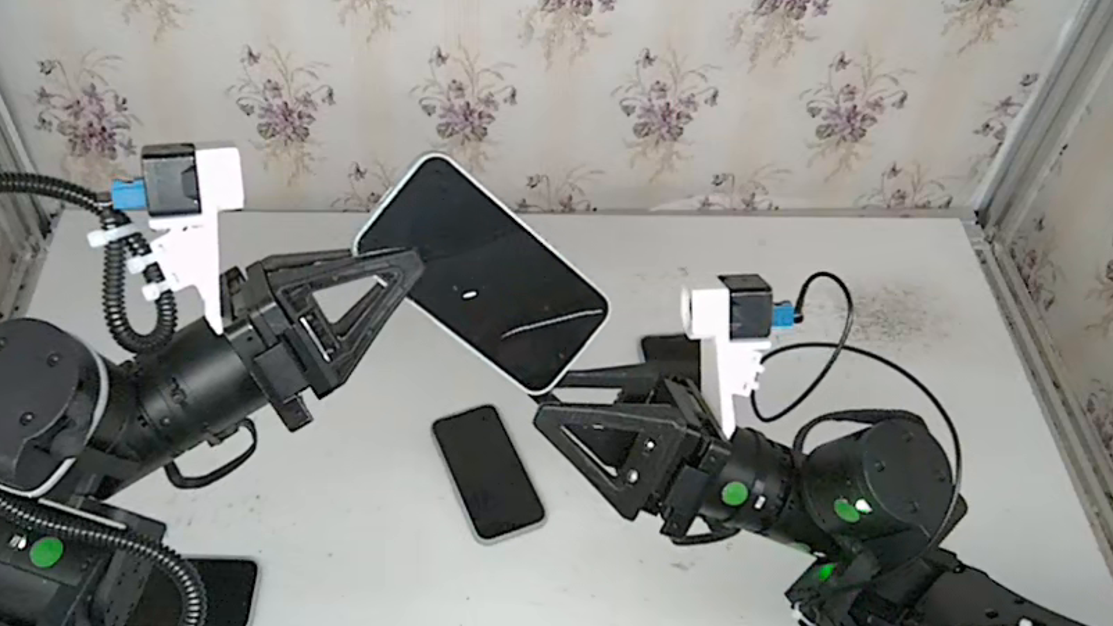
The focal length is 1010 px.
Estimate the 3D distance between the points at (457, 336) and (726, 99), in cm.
74.6
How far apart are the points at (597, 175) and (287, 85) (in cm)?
38.7
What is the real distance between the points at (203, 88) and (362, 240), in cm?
72.8
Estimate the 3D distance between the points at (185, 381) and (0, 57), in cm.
82.7
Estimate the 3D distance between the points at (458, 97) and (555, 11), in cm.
15.3
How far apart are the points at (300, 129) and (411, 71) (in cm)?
15.2
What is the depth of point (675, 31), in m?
1.128
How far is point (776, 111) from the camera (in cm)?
120.2
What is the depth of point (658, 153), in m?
1.242
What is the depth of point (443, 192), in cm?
53.4
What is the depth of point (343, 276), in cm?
51.9
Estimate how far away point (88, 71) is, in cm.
114.9
